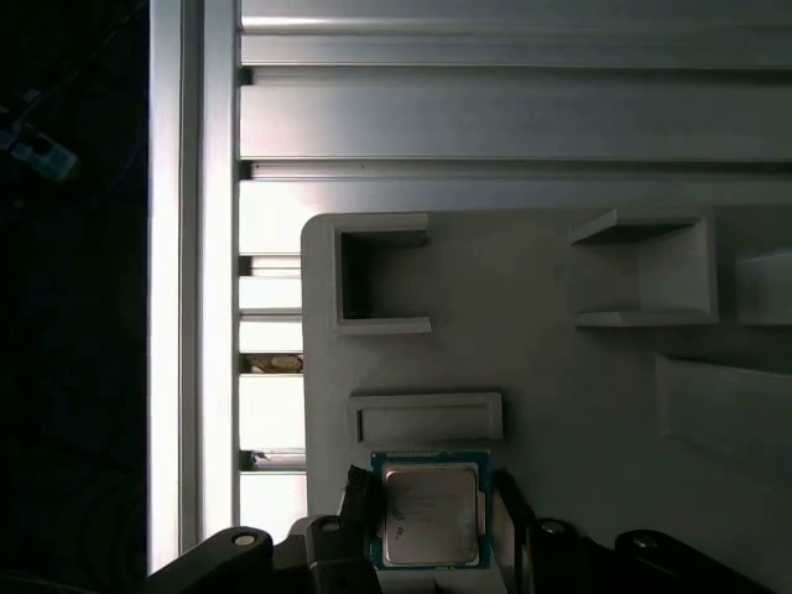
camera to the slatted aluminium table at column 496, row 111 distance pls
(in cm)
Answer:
Somewhere near 20.2 centimetres.
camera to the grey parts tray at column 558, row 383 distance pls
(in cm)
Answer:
Somewhere near 19.3 centimetres.
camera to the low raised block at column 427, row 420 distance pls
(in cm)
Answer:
Somewhere near 18.3 centimetres.
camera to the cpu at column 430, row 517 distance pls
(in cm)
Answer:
Somewhere near 14.2 centimetres.
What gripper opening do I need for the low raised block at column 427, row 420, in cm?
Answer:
I'd put it at 1.9 centimetres.
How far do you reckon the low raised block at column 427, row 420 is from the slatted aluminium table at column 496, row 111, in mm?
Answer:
About 128 millimetres apart.
